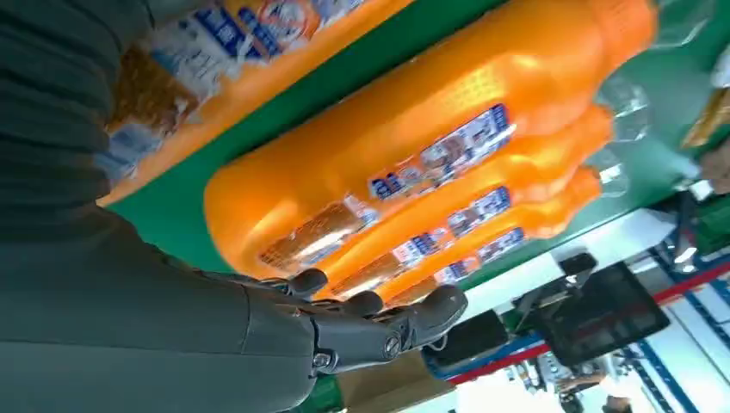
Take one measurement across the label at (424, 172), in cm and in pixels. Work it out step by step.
Real span ≈ 7.4 cm
Edge pixels: (379, 199), (508, 122)
Span in the image = √((508 − 379)² + (199 − 122)²) = 150 px
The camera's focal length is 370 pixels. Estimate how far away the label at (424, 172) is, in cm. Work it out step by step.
Distance = focal length × real span / span in the image = 370 × 7.4 / 150 = 18.3 cm
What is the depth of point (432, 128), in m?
0.176
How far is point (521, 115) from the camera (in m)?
0.180
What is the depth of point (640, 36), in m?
0.177
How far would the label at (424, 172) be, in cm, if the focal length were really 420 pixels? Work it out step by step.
Distance = focal length × real span / span in the image = 420 × 7.4 / 150 = 20.7 cm
